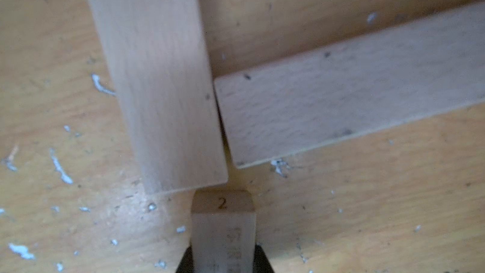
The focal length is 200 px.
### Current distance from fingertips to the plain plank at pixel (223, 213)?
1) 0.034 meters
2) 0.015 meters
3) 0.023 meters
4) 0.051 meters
1)

